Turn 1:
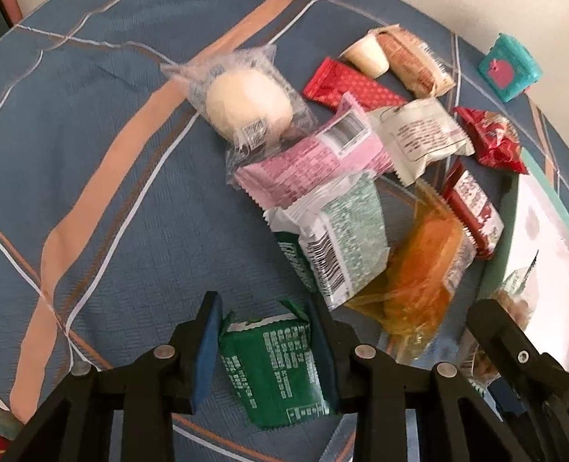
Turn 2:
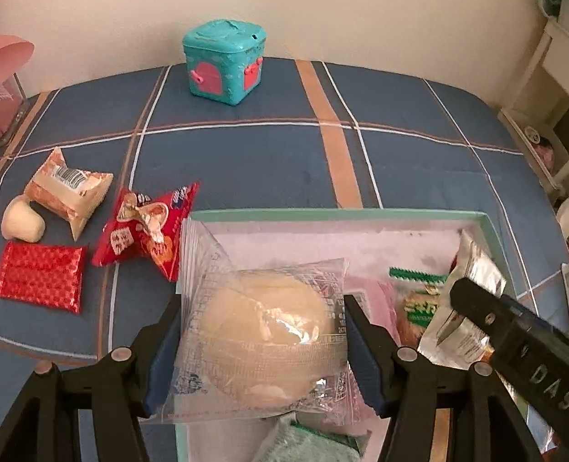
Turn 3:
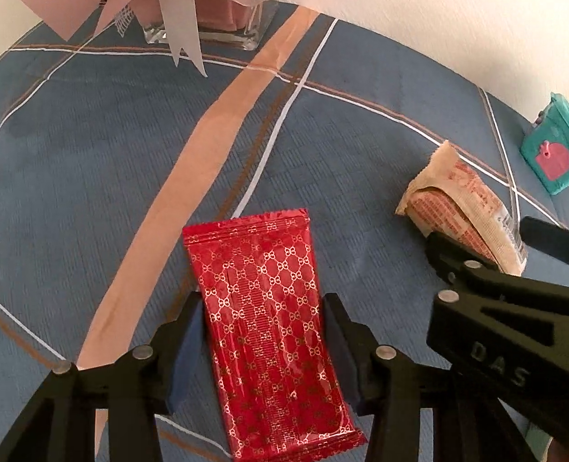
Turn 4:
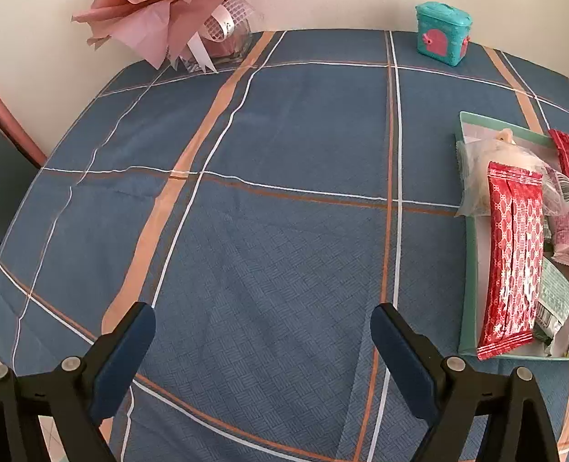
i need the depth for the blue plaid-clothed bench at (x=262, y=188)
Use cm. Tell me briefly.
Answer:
Close to 26.4 centimetres.
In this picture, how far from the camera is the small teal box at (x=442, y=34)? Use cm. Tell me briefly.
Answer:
28.4 centimetres.
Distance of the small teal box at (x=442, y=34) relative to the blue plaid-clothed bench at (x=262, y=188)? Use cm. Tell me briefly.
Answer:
35.5 centimetres or so.
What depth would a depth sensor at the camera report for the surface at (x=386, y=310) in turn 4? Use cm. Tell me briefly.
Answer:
About 10.0 centimetres from the camera.
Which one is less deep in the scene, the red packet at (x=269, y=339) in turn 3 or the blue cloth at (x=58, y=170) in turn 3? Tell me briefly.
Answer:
The red packet is in front.
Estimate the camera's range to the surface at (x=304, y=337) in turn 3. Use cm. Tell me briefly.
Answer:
Roughly 10.9 centimetres from the viewpoint.
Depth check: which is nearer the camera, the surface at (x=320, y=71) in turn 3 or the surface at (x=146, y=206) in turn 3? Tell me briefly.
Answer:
The surface at (x=146, y=206) in turn 3, by the look of it.
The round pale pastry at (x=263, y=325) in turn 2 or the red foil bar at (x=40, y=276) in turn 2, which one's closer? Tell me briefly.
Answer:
The round pale pastry, I think.
